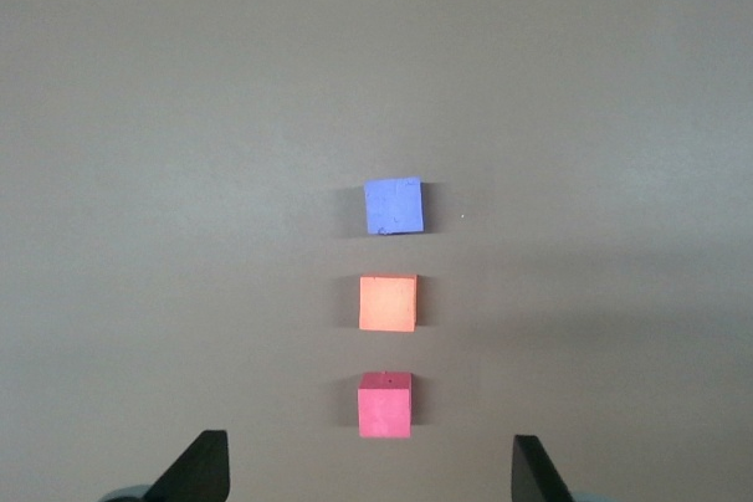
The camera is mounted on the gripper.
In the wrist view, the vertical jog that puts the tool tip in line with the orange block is 1 centimeter up.
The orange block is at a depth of 54 centimeters.
